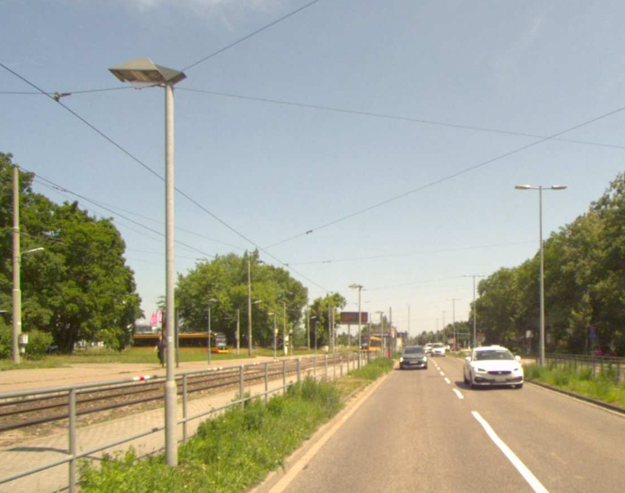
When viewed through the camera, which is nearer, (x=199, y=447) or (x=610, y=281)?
(x=199, y=447)

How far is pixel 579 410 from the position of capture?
36.0 ft

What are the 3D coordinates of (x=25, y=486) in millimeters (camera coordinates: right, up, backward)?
(-2820, -2423, -5371)

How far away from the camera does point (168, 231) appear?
5607 millimetres

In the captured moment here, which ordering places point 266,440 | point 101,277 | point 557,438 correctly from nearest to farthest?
point 266,440, point 557,438, point 101,277

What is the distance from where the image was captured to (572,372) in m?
16.1

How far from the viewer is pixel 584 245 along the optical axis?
187 ft

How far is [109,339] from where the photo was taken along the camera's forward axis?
168 feet

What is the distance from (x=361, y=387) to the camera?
54.1 ft

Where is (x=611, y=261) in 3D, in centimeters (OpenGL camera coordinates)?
(2474, -97, -3918)

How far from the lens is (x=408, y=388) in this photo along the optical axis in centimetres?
1841

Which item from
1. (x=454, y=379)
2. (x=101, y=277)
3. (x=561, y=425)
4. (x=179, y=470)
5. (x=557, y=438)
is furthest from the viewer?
(x=101, y=277)

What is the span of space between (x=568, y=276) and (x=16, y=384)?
176 feet

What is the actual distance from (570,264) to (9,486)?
59.0 m

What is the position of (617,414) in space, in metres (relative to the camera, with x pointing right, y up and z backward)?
(6.52, -3.51, -9.58)

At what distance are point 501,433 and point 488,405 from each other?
4627 mm

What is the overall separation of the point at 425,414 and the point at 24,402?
1099 cm

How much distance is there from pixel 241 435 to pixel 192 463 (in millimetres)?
1433

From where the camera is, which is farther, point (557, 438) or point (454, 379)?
point (454, 379)

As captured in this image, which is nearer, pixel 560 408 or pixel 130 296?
pixel 560 408

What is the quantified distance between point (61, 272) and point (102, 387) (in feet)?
98.7

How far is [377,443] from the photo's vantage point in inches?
319

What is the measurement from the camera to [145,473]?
5.60 m
